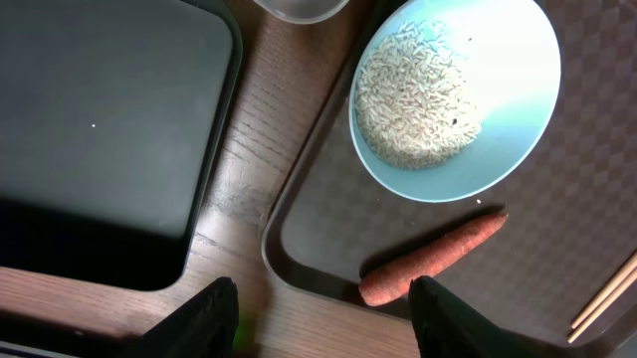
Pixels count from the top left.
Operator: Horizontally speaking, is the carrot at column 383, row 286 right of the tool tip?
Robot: yes
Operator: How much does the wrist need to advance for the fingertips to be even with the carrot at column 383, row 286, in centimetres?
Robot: 12.0 centimetres
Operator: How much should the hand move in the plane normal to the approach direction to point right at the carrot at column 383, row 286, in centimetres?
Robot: 5.0 centimetres to the right, then 11.5 centimetres down
